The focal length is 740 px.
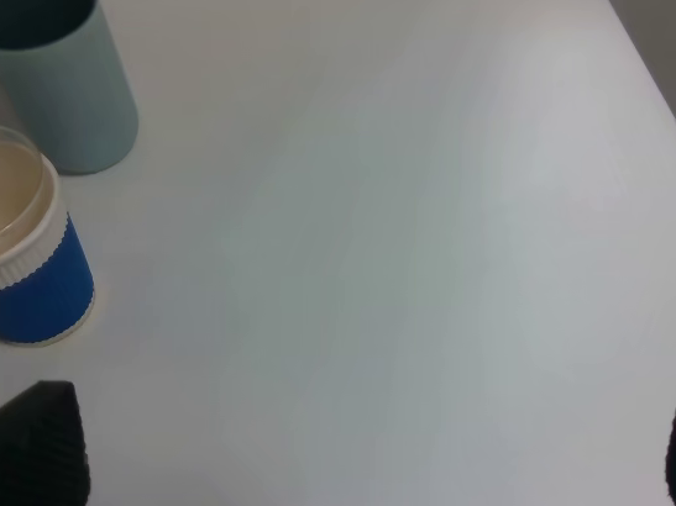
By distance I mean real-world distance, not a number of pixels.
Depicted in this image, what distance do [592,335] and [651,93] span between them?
0.644 ft

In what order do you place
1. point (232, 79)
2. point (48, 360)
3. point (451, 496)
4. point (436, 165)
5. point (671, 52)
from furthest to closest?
point (671, 52) > point (232, 79) > point (436, 165) > point (48, 360) > point (451, 496)

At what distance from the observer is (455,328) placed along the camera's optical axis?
38.1 centimetres

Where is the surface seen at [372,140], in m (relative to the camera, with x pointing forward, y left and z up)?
(0.470, -0.022, 0.071)

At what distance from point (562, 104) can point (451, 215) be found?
12.1 cm

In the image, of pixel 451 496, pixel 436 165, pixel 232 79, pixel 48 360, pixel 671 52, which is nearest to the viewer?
pixel 451 496

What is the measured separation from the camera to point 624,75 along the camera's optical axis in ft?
1.624

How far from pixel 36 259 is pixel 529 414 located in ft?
0.771

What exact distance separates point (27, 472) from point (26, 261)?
0.816ft

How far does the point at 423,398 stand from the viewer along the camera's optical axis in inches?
14.07

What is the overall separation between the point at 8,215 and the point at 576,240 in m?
0.290

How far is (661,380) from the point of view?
356mm

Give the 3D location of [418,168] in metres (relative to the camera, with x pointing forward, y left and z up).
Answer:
(0.452, -0.049, 0.052)

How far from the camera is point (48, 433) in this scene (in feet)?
0.349

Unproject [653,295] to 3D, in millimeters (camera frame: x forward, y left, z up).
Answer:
(387, -164, -22)

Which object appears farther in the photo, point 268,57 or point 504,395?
point 268,57

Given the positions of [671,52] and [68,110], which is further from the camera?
[671,52]

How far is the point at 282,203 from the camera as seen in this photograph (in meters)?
0.440

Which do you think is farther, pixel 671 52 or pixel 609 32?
pixel 671 52

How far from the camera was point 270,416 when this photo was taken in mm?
356

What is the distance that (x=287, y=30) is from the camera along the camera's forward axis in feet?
1.786

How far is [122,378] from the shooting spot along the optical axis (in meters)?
0.373

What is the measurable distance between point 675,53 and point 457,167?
0.528 m
